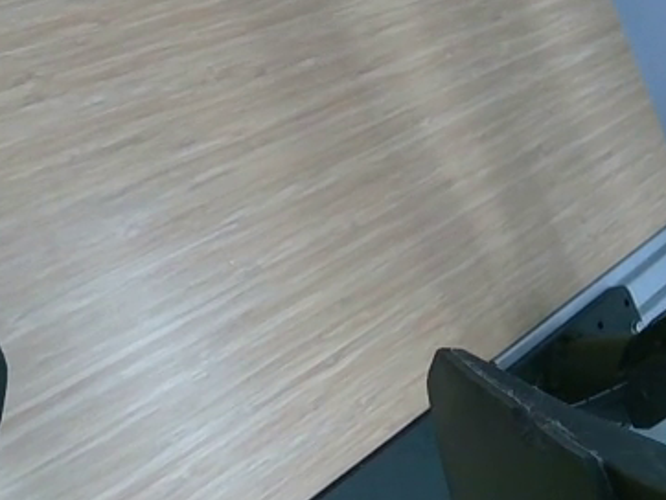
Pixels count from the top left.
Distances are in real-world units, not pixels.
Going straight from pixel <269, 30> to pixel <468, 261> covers 21.2 centimeters.
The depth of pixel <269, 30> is 46.1 centimeters.
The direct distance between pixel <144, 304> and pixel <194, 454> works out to 8.7 centimeters.
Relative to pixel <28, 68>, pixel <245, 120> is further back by 7.4 centimeters.
